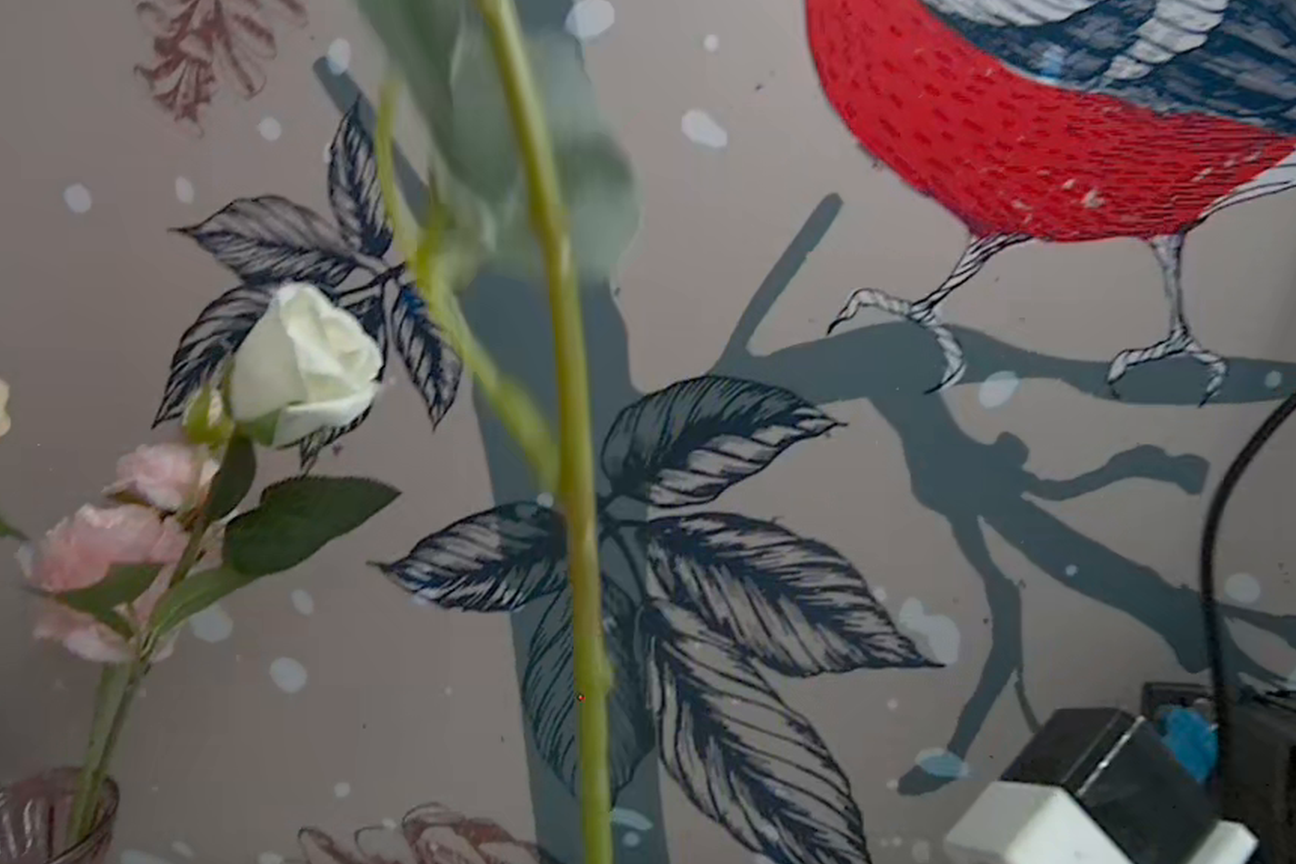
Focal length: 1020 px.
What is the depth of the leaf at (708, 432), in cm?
54.2
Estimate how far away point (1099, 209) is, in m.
0.505
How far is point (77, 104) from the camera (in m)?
0.575
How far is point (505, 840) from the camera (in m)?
0.667
